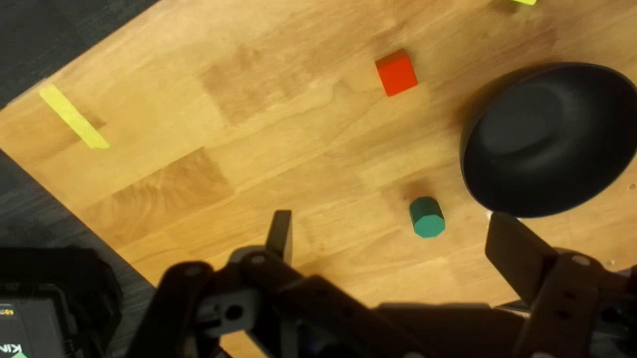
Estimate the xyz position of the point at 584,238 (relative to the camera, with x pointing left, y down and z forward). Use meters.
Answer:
(-0.367, 0.080, 0.505)

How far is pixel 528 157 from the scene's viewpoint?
0.44 meters

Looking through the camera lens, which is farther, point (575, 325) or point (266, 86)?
point (266, 86)

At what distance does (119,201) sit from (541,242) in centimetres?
51.0

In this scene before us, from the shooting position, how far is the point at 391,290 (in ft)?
1.89

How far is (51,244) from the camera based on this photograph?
1408 mm

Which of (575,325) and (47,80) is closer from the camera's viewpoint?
(575,325)

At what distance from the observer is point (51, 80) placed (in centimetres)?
41.2

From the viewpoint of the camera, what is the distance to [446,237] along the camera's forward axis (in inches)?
20.21

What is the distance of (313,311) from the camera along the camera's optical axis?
8.6 centimetres

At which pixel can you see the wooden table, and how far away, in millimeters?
[299,158], 453 millimeters

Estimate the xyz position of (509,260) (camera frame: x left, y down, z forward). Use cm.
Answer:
(-7.4, 3.1, 14.2)

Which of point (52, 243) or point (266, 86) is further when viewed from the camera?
point (52, 243)

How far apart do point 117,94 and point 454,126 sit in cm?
38.8

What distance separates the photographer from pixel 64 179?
0.48 m

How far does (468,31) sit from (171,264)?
19.99 inches

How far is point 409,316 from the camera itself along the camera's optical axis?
3.66 inches

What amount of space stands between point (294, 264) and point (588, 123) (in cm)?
41.1
